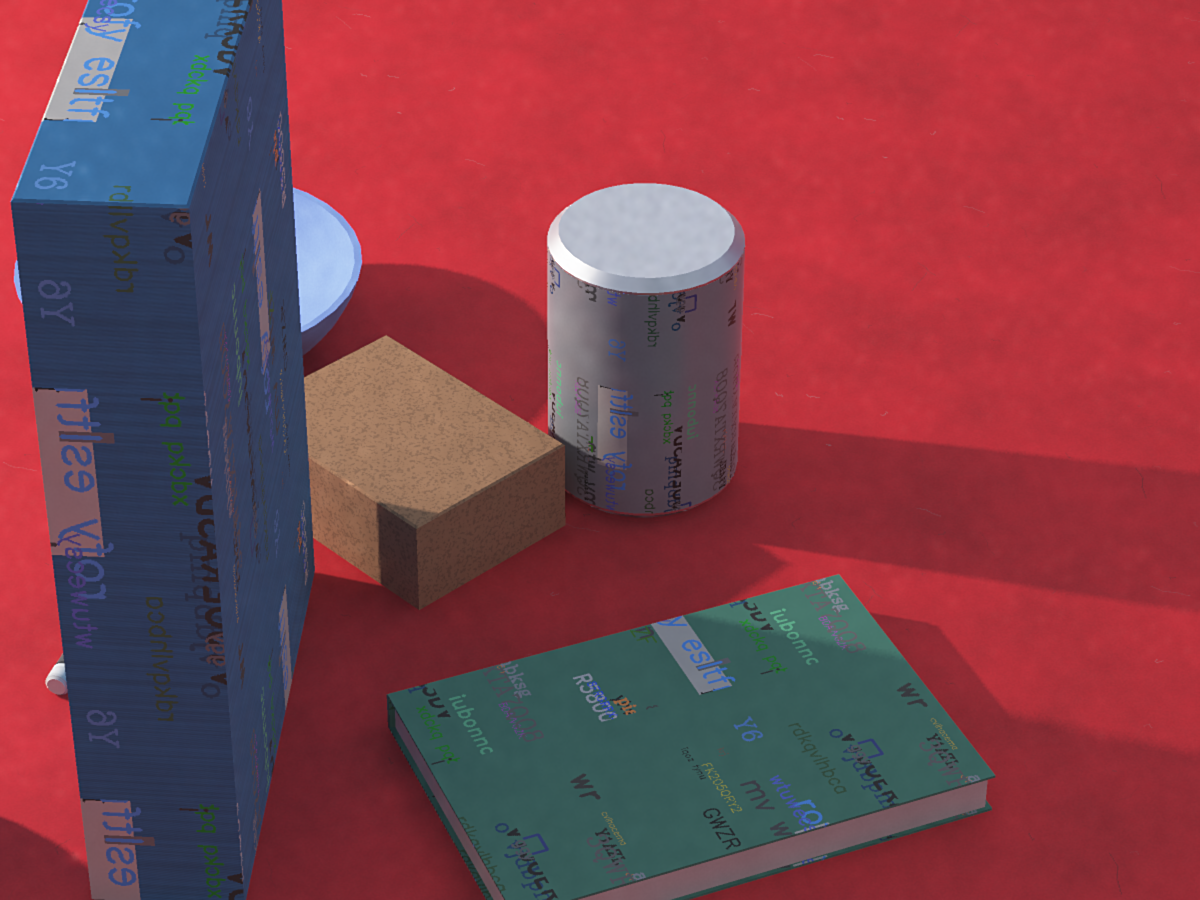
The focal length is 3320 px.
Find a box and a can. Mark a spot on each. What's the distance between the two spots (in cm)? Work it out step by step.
Box: pixel (423, 473), depth ≈ 123.2 cm
Can: pixel (645, 347), depth ≈ 122.4 cm
Difference across the image ≈ 9.5 cm
Depth difference = 123.2 - 122.4 = 0.8 cm
Straight-line distance = √(difference across the image² + depth difference²) = √(9.5² + 0.8²) = 9.5 cm
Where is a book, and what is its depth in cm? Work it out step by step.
Position in the image: (688, 752)
Edges: (442, 822), (930, 692)
Size in the image = √((930 - 442)² + (822 - 692)²) = 505 px
True size ≈ 17.8 cm
Distance = focal length × true size / size in the image = 3320 × 17.8 / 505 = 117.0 cm
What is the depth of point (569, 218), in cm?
124.3
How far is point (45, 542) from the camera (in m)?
1.261
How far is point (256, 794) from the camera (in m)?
1.118
